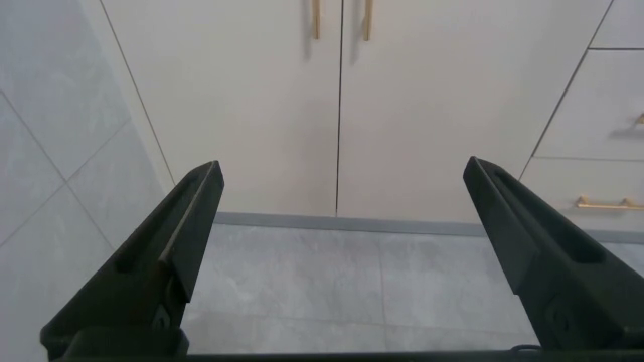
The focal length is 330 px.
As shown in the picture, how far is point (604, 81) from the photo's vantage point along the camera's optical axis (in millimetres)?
577

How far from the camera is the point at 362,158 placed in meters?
0.736

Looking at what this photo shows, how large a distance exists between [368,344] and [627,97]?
0.712 m

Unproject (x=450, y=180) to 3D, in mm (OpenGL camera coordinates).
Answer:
(299, 10, -761)

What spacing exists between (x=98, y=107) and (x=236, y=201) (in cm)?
37.3

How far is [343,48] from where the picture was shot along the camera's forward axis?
57.0 centimetres

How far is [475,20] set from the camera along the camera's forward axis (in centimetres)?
52.1

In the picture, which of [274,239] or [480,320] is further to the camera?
[274,239]

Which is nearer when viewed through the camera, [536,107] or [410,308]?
[536,107]

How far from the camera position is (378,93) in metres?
0.622

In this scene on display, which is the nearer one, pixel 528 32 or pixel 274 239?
pixel 528 32

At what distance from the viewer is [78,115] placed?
55.9cm

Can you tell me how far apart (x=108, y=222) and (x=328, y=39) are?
1.812 feet

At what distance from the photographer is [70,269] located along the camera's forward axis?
561mm

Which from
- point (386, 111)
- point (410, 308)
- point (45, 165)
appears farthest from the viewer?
point (410, 308)

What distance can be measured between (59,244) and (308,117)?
489 mm

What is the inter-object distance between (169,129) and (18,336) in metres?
0.434

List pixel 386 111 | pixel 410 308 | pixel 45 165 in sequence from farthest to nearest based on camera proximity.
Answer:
pixel 410 308 > pixel 386 111 > pixel 45 165

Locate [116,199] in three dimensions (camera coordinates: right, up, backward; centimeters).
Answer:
(-42.2, -3.0, -66.8)

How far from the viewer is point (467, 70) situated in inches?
22.77

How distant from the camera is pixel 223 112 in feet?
2.217

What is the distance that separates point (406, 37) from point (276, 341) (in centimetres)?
69.2

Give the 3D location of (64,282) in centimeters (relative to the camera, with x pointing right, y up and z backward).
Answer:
(-43.7, -16.6, -55.1)
